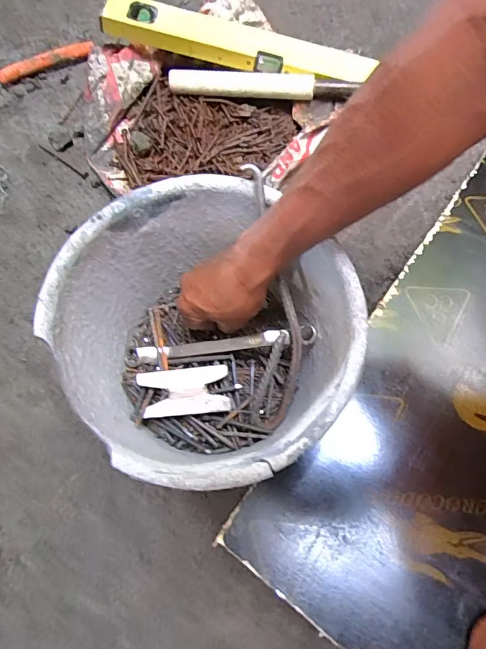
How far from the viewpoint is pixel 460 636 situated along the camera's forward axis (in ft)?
1.359

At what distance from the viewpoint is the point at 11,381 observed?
0.532m

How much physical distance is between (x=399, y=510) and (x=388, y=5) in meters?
0.840

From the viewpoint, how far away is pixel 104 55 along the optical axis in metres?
0.619

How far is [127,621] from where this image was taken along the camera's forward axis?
0.453 metres

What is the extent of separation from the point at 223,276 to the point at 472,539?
37.4 centimetres

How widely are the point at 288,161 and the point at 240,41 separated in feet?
0.721

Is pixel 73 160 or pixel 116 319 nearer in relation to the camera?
pixel 116 319

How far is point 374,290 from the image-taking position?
1.915 ft

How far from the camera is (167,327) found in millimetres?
531

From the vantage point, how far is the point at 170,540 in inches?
19.02

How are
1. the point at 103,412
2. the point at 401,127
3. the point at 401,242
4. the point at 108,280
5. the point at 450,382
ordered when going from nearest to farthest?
the point at 401,127 < the point at 103,412 < the point at 108,280 < the point at 450,382 < the point at 401,242

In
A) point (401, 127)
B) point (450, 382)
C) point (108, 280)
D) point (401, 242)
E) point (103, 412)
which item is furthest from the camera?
point (401, 242)

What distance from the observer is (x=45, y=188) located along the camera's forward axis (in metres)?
0.622

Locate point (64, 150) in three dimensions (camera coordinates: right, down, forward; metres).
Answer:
(-0.266, -0.259, 0.637)

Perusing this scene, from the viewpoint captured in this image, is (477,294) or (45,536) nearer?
(45,536)

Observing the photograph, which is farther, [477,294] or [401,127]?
[477,294]

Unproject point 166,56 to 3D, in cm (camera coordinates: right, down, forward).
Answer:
(-11.7, -40.9, 65.2)

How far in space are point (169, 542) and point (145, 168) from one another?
497mm

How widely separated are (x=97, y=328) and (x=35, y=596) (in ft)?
0.973

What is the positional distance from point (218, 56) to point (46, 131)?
0.283 m

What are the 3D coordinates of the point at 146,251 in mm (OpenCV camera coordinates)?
(-103, -77, 456)

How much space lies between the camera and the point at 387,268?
59.4 cm
